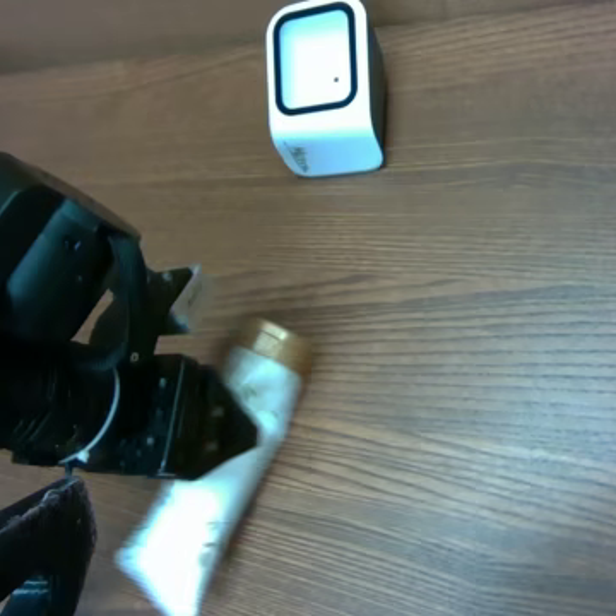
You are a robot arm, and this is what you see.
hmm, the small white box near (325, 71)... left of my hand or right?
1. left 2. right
1
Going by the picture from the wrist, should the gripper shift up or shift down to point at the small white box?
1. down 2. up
2
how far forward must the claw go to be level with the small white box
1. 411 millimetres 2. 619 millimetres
1
